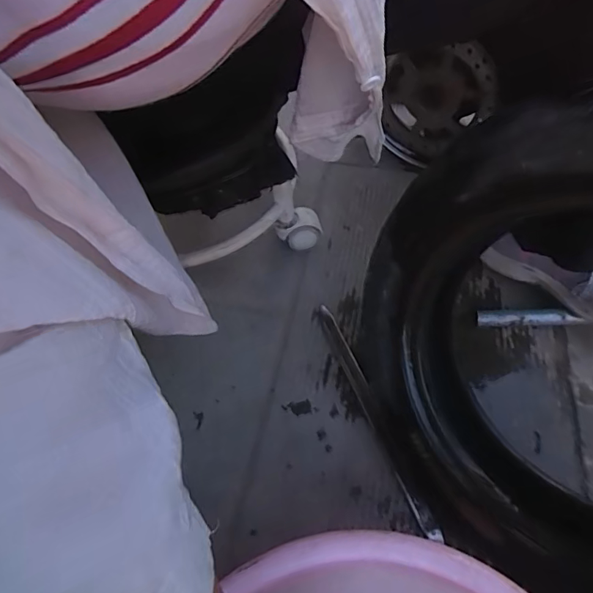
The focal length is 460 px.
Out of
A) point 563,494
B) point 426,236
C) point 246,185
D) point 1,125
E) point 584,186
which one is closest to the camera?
point 1,125

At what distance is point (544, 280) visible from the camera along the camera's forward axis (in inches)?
22.28

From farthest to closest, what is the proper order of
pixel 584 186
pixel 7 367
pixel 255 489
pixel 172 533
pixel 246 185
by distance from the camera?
1. pixel 246 185
2. pixel 255 489
3. pixel 584 186
4. pixel 172 533
5. pixel 7 367

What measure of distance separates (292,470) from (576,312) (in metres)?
0.38

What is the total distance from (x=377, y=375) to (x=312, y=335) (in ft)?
0.31

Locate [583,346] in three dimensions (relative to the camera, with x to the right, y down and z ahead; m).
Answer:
(0.341, 0.059, 0.540)

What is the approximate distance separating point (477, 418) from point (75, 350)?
0.36 meters

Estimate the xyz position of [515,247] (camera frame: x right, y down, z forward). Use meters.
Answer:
(0.267, -0.059, 0.557)

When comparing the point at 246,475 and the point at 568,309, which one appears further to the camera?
the point at 568,309

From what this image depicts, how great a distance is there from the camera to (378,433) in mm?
502

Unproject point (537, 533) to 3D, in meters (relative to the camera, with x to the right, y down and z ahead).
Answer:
(0.196, 0.192, 0.370)

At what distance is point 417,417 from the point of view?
0.42 m

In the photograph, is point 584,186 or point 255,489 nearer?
point 584,186

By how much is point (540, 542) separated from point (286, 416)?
26.6cm

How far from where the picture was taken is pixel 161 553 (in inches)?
8.28

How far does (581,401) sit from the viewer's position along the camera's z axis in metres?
0.51

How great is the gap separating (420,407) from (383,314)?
0.09 m

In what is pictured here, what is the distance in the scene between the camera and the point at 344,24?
0.22 meters

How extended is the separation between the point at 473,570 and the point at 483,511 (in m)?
0.08

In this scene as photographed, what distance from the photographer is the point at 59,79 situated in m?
0.17

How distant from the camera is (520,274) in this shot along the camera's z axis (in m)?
0.58

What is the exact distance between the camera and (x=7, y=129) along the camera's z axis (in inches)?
5.85

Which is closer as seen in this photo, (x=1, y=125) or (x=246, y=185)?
(x=1, y=125)
